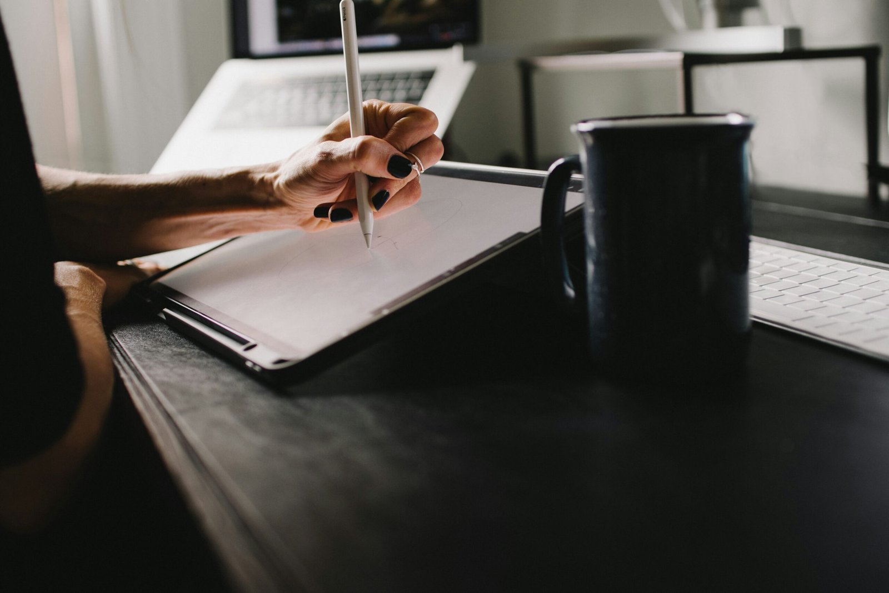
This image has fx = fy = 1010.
width across the dark ceramic mug at 658,241:
3.8 inches.
the tablet at 343,274 to the dark ceramic mug at 658,241 dist:
8.1 inches.
closest between the dark ceramic mug at 658,241 and the tablet at 343,274:
The dark ceramic mug.
